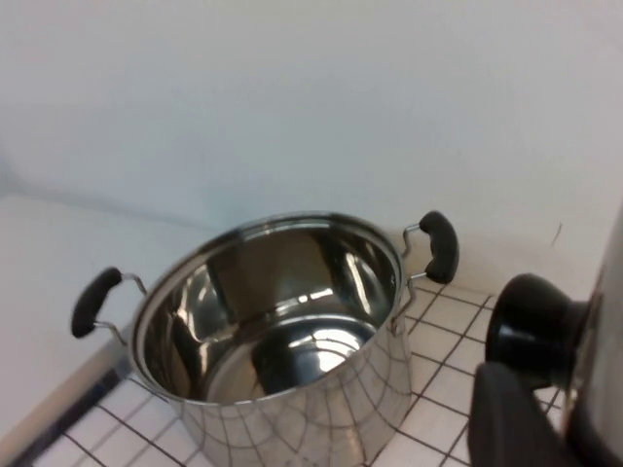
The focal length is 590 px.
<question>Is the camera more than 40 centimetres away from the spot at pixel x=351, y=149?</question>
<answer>yep</answer>
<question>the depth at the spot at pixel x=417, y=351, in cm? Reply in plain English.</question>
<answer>Seen from the camera, the spot at pixel x=417, y=351 lies at a depth of 56.1 centimetres.</answer>
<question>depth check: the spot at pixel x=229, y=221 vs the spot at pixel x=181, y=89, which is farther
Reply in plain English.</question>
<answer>As for the spot at pixel x=229, y=221 and the spot at pixel x=181, y=89, the farther away is the spot at pixel x=229, y=221.</answer>
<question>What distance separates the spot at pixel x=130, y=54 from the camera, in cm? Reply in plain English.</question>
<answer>The z-distance from the camera to the spot at pixel x=130, y=54 is 69.6 centimetres.</answer>
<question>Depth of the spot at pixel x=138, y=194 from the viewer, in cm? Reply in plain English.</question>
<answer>The spot at pixel x=138, y=194 is at a depth of 89.4 centimetres.</answer>
